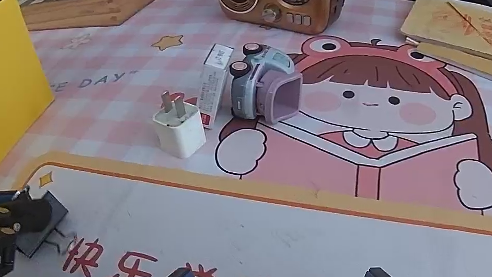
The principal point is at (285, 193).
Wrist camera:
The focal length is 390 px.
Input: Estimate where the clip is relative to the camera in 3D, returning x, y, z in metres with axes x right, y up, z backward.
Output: (-0.145, -0.028, -0.217)
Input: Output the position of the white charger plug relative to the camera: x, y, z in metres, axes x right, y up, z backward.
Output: (-0.063, 0.034, -0.250)
